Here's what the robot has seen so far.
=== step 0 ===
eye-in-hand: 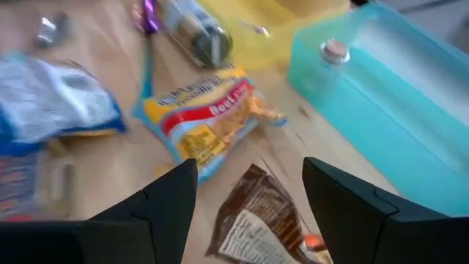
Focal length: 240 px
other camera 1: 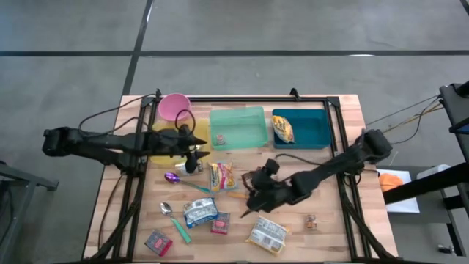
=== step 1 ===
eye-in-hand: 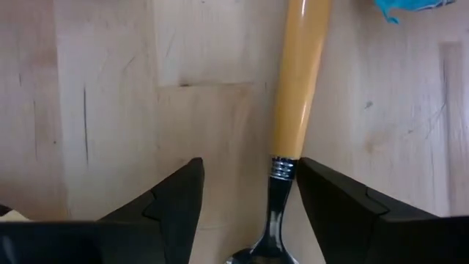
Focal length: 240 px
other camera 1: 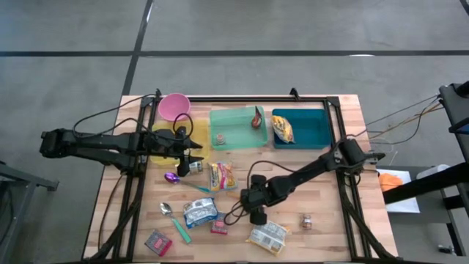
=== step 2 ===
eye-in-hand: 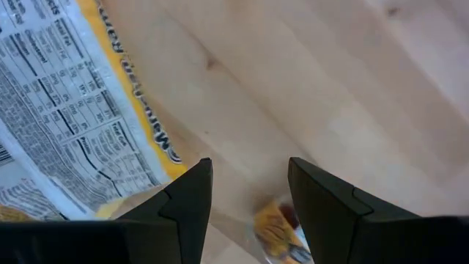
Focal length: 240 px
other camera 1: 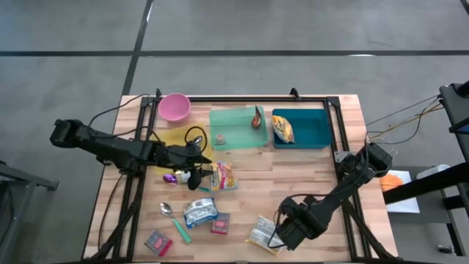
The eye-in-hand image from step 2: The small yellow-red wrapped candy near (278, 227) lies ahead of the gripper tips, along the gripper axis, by 0.8 in.
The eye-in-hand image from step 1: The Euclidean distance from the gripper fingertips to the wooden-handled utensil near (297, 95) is 1.5 in.
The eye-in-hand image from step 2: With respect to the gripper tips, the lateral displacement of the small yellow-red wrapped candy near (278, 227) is 0.7 in to the right.
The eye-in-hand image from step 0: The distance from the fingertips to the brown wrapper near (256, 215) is 3.7 in.
